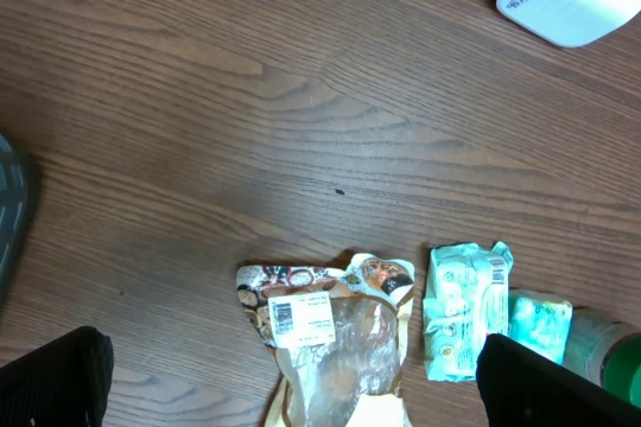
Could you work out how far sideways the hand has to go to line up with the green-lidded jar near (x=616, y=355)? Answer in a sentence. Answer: To line the gripper up with the green-lidded jar near (x=616, y=355), it needs to move 25.8 cm to the right.
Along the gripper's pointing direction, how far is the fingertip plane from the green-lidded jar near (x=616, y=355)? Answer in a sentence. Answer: Along the gripper's pointing direction, the green-lidded jar near (x=616, y=355) lies ahead of the fingertips by 15.3 cm.
